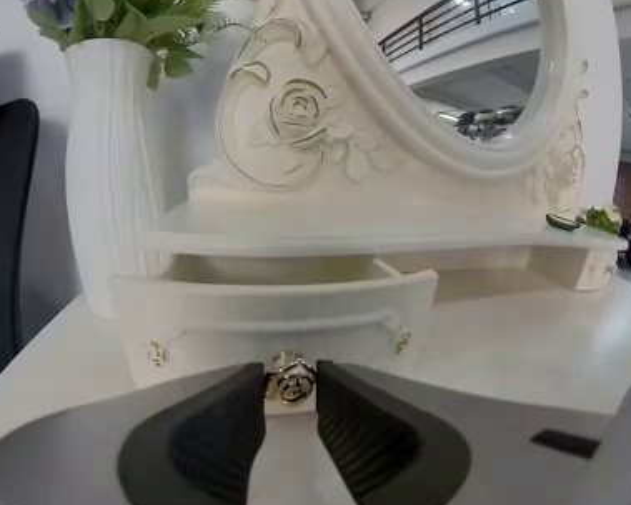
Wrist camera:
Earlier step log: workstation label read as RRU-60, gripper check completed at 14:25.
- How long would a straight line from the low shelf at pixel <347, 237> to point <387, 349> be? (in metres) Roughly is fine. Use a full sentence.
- The distance from the low shelf at pixel <347, 237> to point <387, 349> is 0.07 meters.
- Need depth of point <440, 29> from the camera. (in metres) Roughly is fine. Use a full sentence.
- Relative to the camera, point <440, 29> sits at a depth of 2.84 meters.
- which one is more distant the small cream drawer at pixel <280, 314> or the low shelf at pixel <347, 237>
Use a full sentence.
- Of the small cream drawer at pixel <280, 314> and the low shelf at pixel <347, 237>, the one with the larger depth is the low shelf.
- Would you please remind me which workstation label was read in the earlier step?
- It was RRU-60.
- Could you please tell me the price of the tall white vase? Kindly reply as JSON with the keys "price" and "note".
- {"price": null, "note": "Sorry, the price can't be determined from the photo."}
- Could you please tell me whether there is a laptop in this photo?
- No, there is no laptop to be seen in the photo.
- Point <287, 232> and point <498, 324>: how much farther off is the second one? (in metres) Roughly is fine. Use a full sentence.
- The range offset of point <498, 324> beyond point <287, 232> is 0.07 meters.
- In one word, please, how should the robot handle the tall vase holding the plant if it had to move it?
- Gently
